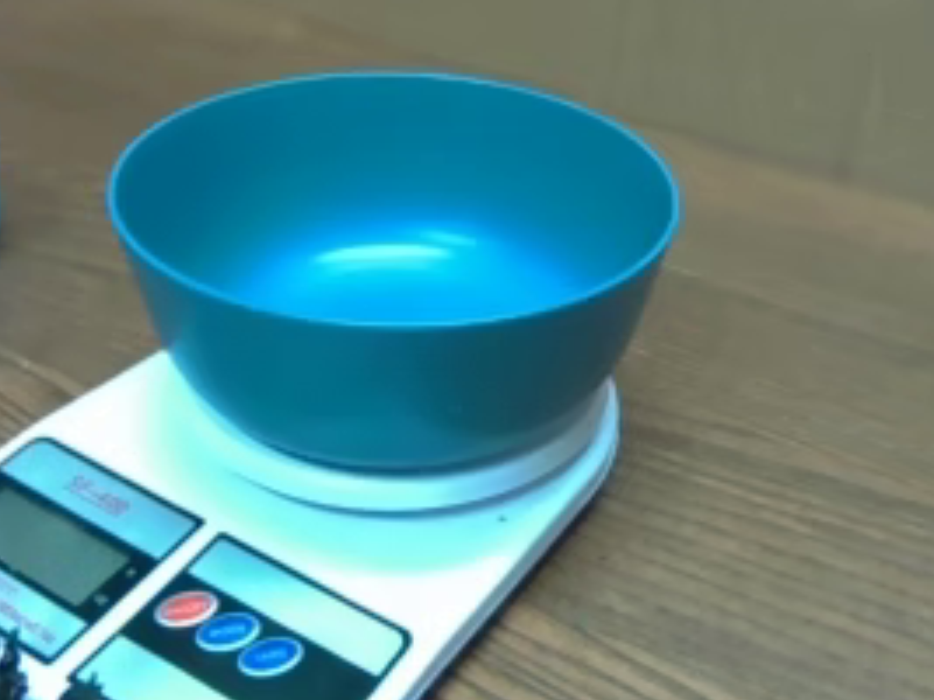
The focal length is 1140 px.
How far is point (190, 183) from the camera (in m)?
0.369
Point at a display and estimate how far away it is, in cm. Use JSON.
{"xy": [47, 547], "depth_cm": 31.2}
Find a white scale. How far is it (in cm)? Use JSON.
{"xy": [264, 589], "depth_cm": 30.5}
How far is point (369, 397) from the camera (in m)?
0.288
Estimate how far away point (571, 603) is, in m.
0.339
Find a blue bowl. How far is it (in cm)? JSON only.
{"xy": [397, 232], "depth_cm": 42.0}
